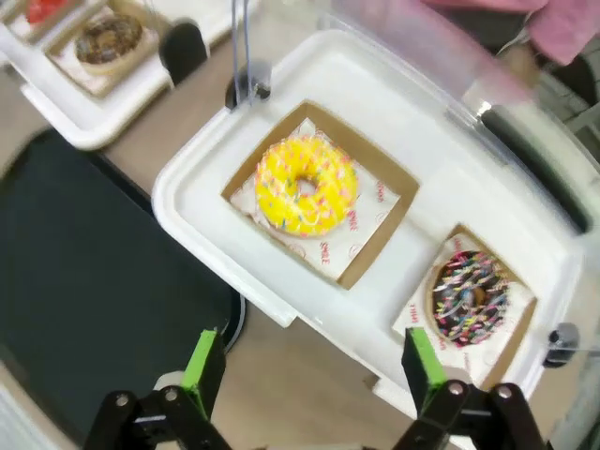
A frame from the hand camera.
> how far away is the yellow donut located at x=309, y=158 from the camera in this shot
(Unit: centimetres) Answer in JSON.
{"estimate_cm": 29.8}
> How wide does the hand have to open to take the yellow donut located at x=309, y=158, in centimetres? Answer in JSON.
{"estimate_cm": 9.0}
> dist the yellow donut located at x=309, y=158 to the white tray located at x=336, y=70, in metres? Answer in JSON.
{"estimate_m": 0.141}
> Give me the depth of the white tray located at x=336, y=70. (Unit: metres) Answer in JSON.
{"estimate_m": 0.361}
